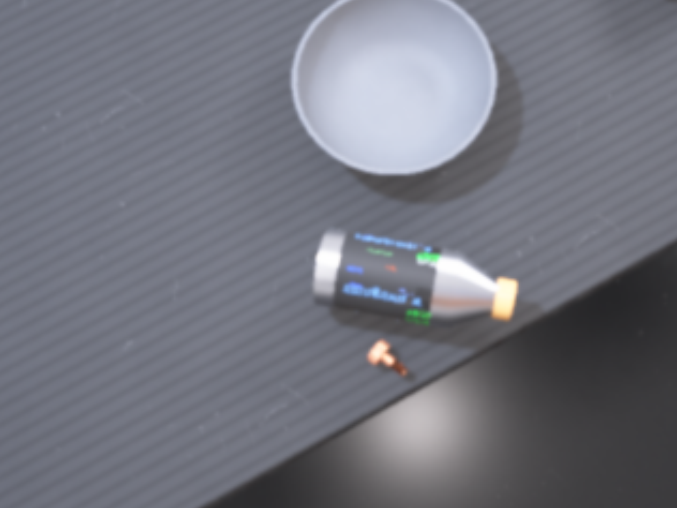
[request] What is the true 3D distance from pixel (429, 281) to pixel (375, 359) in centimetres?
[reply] 7.7
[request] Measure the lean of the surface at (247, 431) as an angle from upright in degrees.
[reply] 90
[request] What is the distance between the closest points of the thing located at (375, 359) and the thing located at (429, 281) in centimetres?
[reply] 1.8
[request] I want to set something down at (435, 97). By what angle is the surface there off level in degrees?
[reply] 2
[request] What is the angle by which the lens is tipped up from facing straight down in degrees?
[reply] 18
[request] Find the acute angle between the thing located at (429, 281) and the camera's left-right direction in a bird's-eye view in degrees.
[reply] 12
